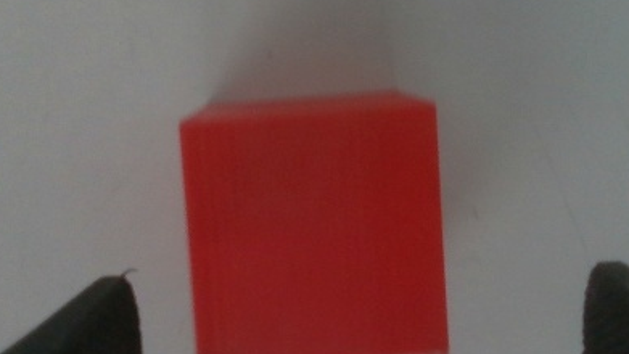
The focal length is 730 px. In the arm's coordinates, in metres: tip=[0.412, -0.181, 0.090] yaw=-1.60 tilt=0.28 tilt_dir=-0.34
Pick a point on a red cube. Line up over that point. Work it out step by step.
Red cube: at (314, 195)
Spot straight below the gripper: (351, 264)
Error right in the picture ≈ -0.006 m
Error up in the picture ≈ 0.015 m
Picture right, in the arm's axes = (cos(yaw), sin(yaw)) = (cos(-1.60), sin(-1.60)) = (-0.029, -1.000)
Picture up, in the arm's axes = (-sin(yaw), cos(yaw)) = (1.000, -0.029)
Move = error right × picture right + error up × picture up = -0.006 × (-0.029, -1.000) + 0.015 × (1.000, -0.029) = (0.015, 0.006) m
New position = tip + move = (0.412, -0.181) + (0.015, 0.006) = (0.427, -0.175) m
Length of the move = √(0.015² + 0.006²) = 0.016 m
Lined up before moving (within 0.02 m)? 0.016 < 0.02, so yes
